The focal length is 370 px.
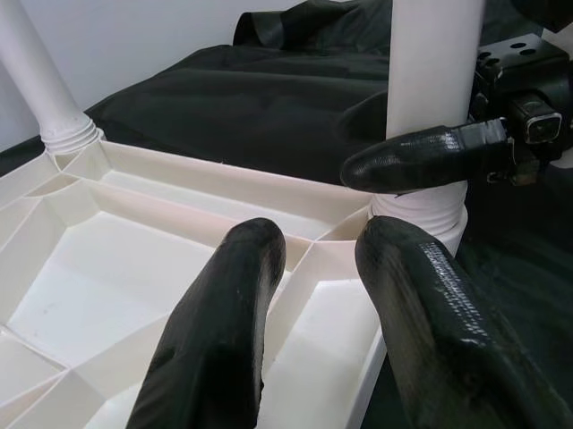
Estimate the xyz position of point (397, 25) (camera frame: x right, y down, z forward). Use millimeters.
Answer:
(45, -80, 151)

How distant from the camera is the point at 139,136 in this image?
40.9 cm

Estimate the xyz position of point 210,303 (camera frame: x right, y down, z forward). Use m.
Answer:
(-0.014, 0.015, 0.063)

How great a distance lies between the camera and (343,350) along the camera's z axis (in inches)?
6.89

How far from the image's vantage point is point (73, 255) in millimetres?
262

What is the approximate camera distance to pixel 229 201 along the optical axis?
277 mm

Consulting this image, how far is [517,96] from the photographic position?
0.152 m

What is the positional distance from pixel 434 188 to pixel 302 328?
9.7 cm

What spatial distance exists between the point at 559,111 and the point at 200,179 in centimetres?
22.6

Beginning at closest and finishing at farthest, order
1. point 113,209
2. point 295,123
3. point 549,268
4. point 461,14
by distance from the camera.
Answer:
point 461,14 < point 549,268 < point 113,209 < point 295,123

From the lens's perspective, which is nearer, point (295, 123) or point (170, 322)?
point (170, 322)

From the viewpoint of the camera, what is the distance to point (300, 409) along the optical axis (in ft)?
0.516

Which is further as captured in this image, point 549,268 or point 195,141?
point 195,141

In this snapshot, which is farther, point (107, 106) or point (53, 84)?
point (107, 106)

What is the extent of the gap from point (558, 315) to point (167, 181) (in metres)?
0.282

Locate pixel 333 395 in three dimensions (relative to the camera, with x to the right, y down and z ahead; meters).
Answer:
(0.019, 0.079, 0.158)

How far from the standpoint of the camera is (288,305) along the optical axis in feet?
0.614

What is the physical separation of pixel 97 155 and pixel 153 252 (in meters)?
0.126

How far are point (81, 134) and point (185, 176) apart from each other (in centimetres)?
10.4

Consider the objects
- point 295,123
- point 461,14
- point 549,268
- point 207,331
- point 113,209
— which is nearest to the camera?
point 207,331

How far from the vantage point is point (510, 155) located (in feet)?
0.490

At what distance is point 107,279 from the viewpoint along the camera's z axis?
0.784 feet
